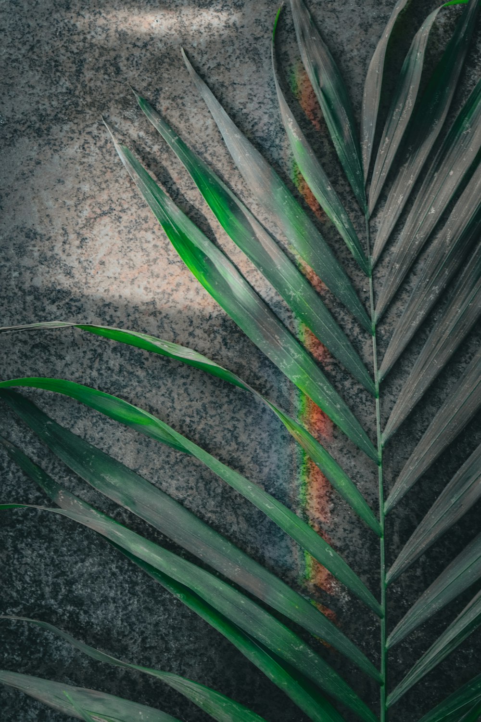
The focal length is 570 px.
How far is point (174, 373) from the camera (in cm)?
35.2
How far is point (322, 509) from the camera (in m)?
0.337
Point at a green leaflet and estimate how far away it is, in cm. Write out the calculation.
Pixel: (244, 304)
Edge pixels: (114, 140), (375, 460)
Size in pixels = sqrt((375 - 114)^2 + (460 - 140)^2) = 413 px
Physical size ≈ 23.5 cm
Distance = focal length * physical size / size in pixels = 570 * 23.5 / 413 = 32.4 cm
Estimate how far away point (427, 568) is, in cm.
32.5
